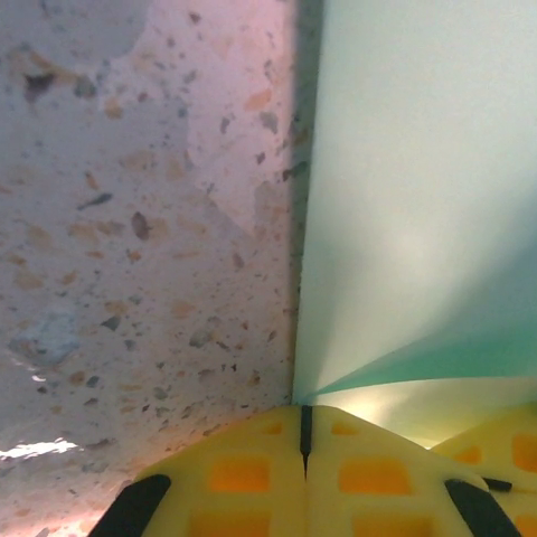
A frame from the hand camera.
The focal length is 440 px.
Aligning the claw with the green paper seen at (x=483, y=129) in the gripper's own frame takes 32 mm right and 60 mm up.
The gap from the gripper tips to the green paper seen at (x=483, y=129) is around 69 mm.
